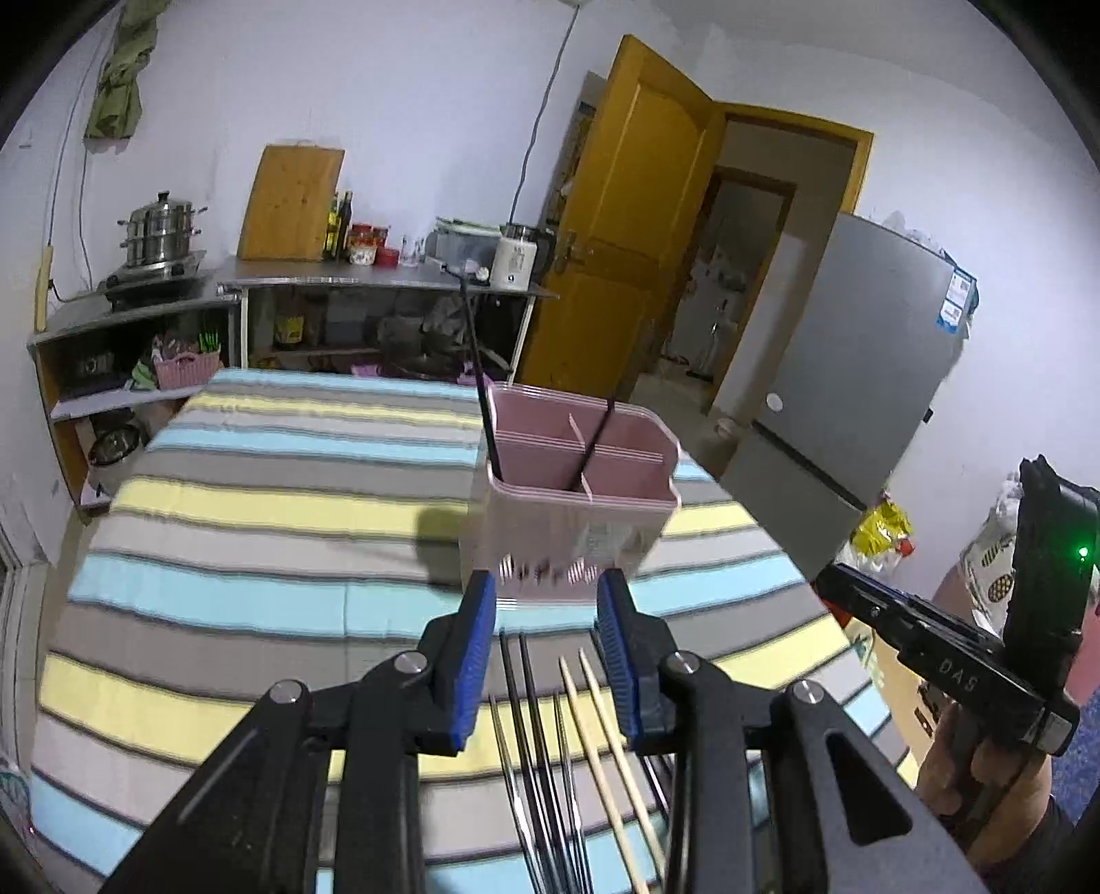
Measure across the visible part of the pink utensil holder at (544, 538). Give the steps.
Actual size ≈ 16.9 cm
Opposite edges: (555, 601), (592, 399)
Apparent size = √((592 − 555)² + (601 − 399)²) = 205 px
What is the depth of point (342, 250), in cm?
127.1
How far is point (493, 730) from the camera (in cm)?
23.0
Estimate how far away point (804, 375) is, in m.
1.070
